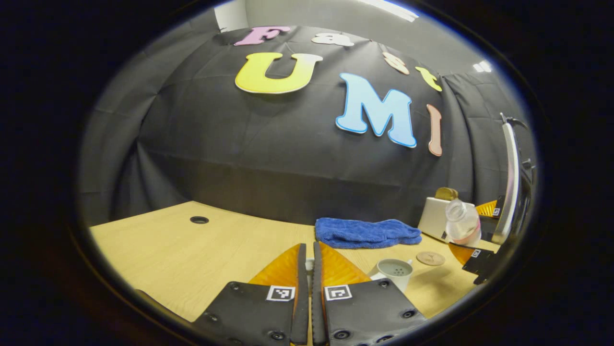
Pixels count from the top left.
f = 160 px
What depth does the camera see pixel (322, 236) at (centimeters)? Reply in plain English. The estimated depth of pixel (322, 236) from the camera is 37.3 centimeters.
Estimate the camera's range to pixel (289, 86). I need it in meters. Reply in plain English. The distance between the lens and pixel (289, 86) is 0.476 meters.
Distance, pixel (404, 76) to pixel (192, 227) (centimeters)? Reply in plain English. The distance of pixel (404, 76) from pixel (192, 227) is about 117.3 centimeters.
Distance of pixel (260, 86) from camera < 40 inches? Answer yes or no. yes
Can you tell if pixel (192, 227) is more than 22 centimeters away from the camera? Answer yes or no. yes
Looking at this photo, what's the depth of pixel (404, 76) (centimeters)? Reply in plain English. Seen from the camera, pixel (404, 76) lies at a depth of 54.6 centimeters.
